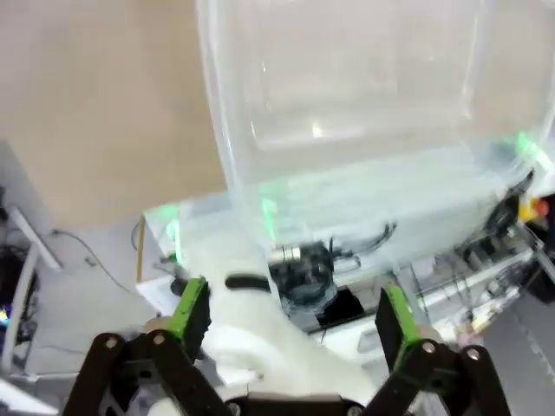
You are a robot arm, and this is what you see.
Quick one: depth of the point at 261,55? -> roughly 23.9 centimeters
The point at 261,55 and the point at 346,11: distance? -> roughly 8.4 centimeters
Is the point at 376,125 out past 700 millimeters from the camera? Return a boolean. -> false
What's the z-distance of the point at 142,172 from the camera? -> roughly 28.6 centimeters
